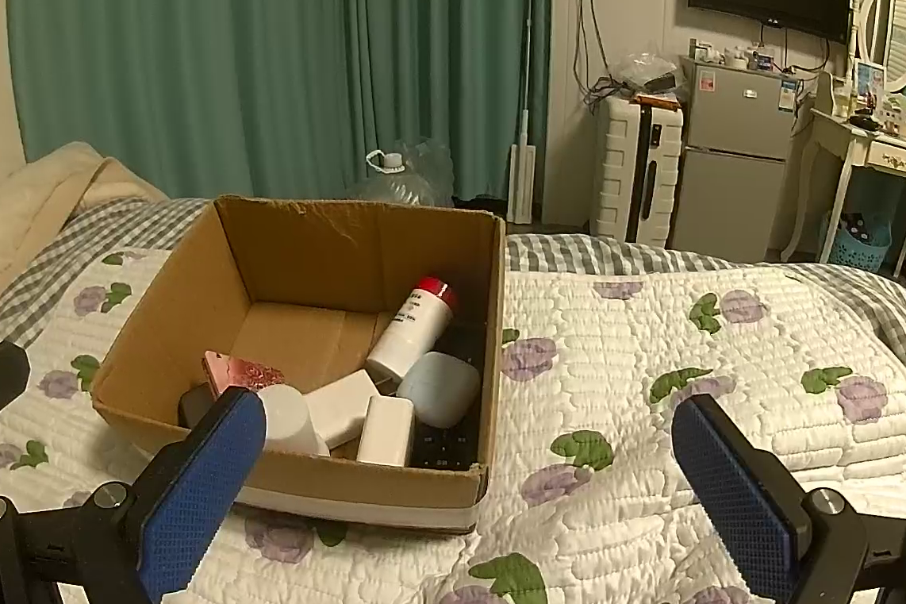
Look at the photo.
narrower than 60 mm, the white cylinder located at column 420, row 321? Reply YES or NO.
YES
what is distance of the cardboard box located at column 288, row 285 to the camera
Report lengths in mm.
Close to 387 mm.
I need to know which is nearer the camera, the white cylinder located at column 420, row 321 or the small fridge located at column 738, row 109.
The white cylinder, it seems.
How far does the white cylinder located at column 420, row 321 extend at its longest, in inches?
It's about 3.3 in long.
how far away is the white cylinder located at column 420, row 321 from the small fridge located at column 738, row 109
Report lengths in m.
My estimate is 1.560 m.
